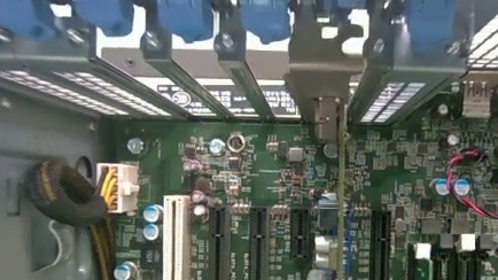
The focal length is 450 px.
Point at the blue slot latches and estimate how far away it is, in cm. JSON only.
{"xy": [262, 8], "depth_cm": 10.8}
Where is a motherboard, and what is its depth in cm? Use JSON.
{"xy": [262, 175], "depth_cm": 23.2}
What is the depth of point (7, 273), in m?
0.162
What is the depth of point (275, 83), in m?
0.154
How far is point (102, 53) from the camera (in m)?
0.123
